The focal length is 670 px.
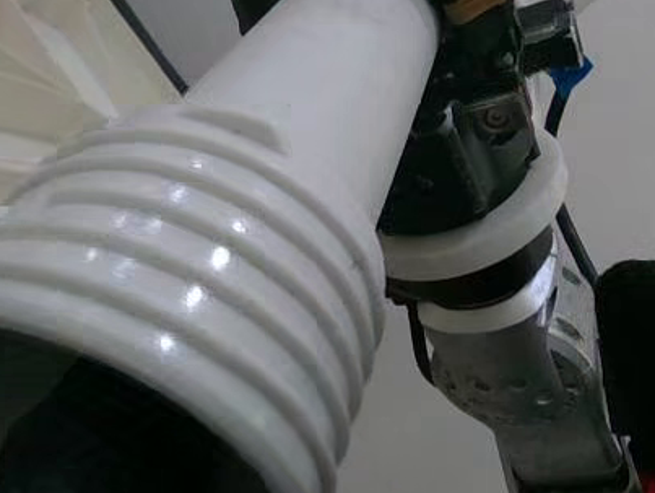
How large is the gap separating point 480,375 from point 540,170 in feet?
0.26

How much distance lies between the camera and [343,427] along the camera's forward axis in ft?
0.23

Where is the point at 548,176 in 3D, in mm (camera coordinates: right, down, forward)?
(55, -17, 160)

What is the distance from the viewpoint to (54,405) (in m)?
0.07

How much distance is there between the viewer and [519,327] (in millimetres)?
191

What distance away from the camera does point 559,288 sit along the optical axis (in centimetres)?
20.1

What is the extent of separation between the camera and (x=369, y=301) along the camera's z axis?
71 mm

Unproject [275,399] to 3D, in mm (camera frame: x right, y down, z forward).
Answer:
(-5, 14, 63)

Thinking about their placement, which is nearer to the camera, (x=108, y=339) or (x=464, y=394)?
(x=108, y=339)

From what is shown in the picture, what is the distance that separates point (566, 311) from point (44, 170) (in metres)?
0.17

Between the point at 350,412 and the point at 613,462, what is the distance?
20.9 centimetres

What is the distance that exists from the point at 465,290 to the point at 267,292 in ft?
0.41

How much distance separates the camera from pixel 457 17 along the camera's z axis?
12.5cm

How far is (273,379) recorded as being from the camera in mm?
62

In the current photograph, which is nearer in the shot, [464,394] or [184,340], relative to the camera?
[184,340]

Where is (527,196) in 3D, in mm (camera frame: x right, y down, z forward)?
(49, -12, 159)

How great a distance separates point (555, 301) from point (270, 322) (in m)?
0.15

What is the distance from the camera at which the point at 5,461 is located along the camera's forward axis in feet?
0.20

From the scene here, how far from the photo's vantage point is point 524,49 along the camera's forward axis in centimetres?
14.2

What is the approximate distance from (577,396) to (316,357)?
0.18 meters
